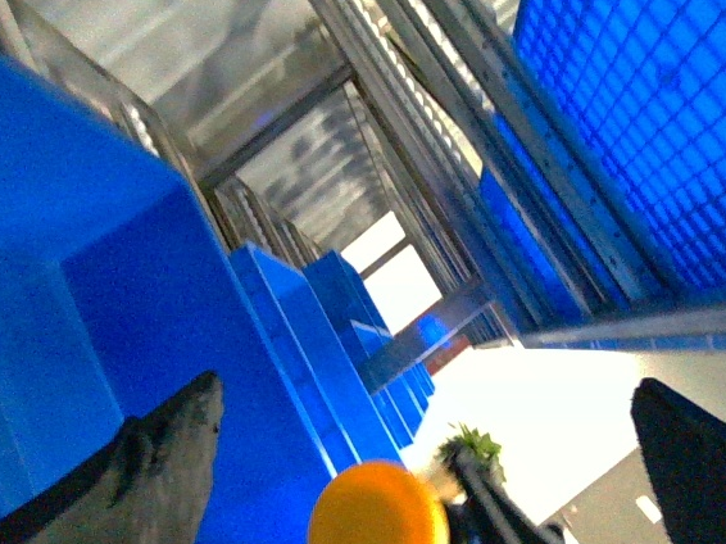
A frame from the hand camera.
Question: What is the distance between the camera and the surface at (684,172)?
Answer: 37.6 centimetres, roughly.

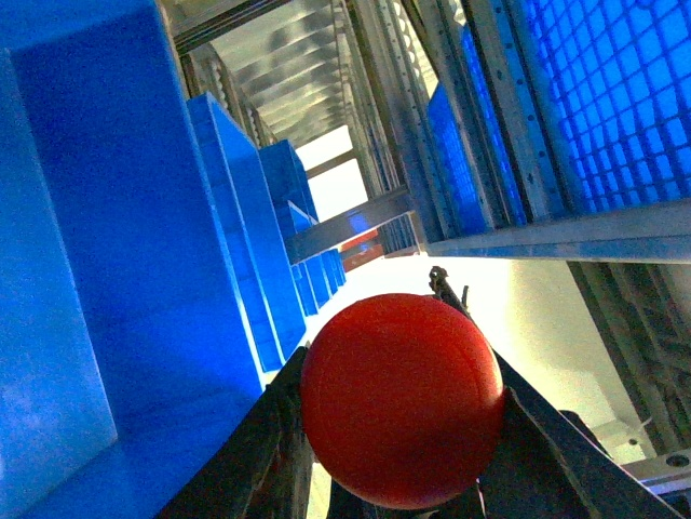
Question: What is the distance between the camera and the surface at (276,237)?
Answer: 87.1 centimetres, roughly.

